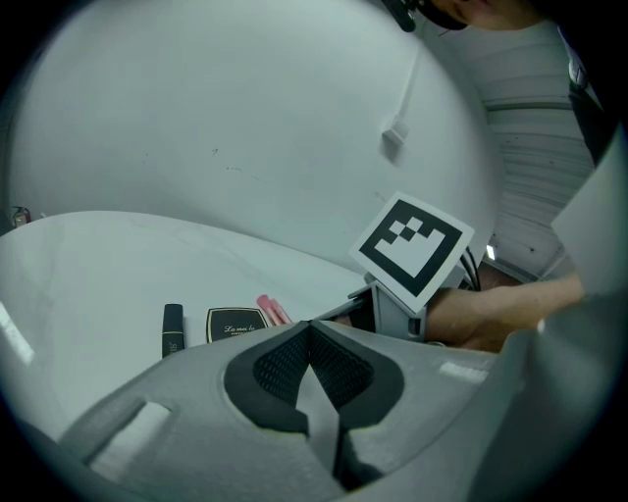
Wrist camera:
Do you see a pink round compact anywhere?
Nope
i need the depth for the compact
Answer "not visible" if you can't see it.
I'd say 0.138 m.
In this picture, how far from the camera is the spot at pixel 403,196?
It's about 0.098 m away.
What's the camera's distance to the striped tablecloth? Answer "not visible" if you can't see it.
not visible
